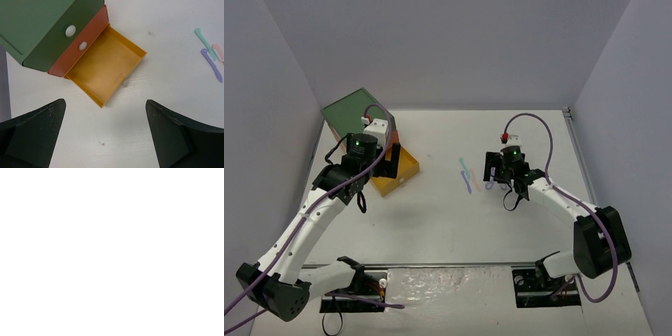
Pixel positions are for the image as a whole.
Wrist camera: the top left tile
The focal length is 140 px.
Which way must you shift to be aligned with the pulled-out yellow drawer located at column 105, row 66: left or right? That's left.
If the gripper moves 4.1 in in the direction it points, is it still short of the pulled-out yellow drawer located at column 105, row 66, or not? yes
